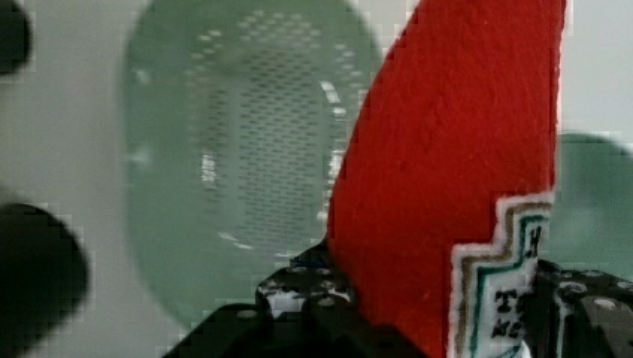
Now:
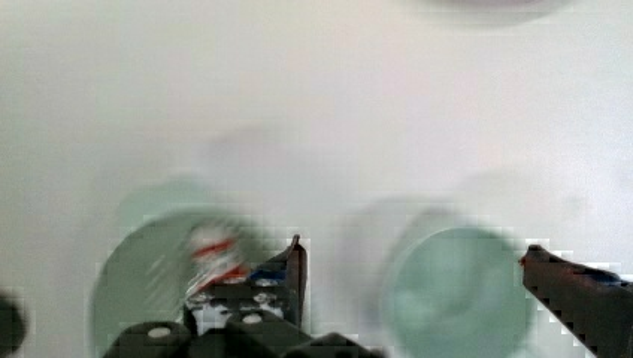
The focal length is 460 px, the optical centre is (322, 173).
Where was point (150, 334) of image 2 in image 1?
on the gripper
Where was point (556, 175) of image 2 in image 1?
out of view
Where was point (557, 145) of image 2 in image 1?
out of view
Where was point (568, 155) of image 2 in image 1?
out of view
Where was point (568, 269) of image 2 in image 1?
on the gripper
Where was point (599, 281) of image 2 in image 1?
on the gripper
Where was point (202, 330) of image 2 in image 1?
on the gripper
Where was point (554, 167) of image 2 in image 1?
out of view
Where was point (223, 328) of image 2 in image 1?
on the gripper
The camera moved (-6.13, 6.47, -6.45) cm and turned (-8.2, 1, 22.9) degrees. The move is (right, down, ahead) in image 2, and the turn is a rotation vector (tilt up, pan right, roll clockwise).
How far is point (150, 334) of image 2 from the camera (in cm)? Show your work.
Same point in image 1: it moves with the camera, so can't triangulate
Depth ~ 9.6 cm
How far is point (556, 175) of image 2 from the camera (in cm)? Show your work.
Same point in image 1: out of view, so can't triangulate
Depth ~ 41.7 cm
